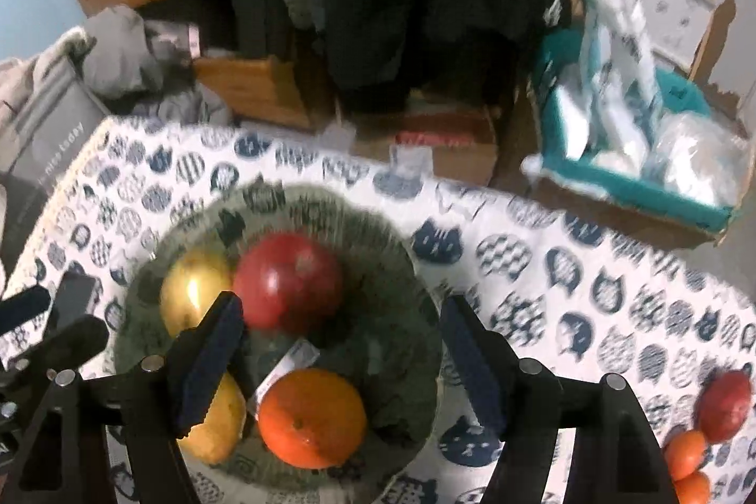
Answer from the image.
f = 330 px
Query: Need depth of the small red fruit near (x=287, y=283) from the camera.
[A] 7.4 inches
[B] 5.0 inches
Result: A
Query: How much is the width of the small red fruit near (x=287, y=283)?
[A] 2.7 inches
[B] 1.8 inches
Result: A
Query: Tell me how far into the scene the big orange near (x=311, y=419) sits, measured from the camera.
[A] 6.0 inches
[B] 3.2 inches
[C] 11.2 inches
Result: A
